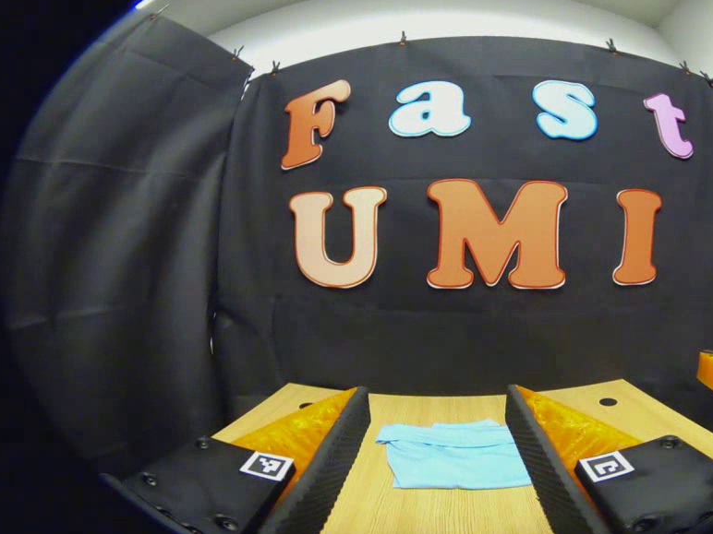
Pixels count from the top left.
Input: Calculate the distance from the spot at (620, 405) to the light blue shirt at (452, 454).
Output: 50.2 cm
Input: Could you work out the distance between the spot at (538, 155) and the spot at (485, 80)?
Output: 34.3 cm
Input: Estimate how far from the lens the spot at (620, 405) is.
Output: 47.1 cm
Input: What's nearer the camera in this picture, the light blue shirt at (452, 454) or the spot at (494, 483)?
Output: the spot at (494, 483)
